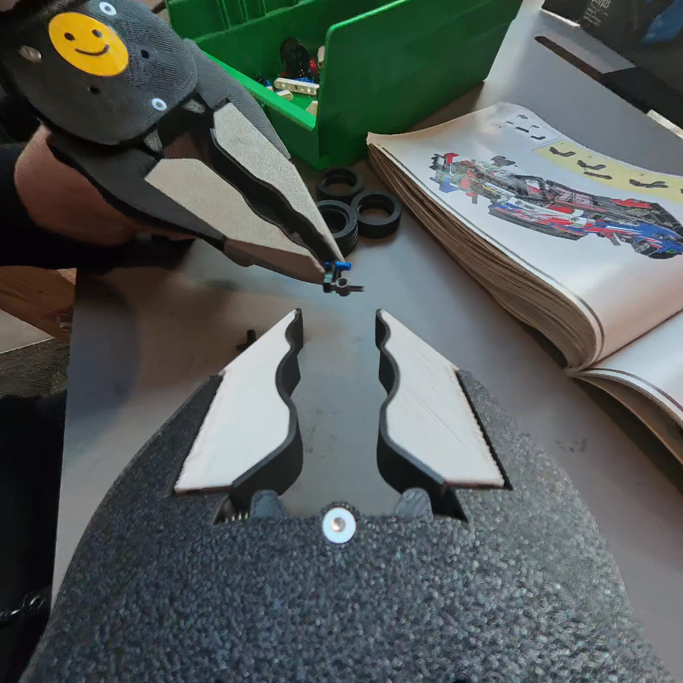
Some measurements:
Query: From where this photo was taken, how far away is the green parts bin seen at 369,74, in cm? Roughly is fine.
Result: 22
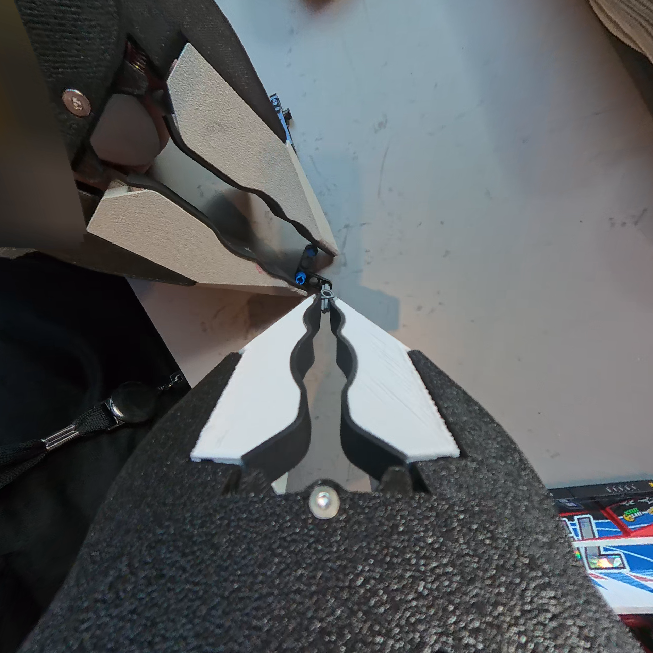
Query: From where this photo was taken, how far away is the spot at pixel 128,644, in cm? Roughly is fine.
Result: 4
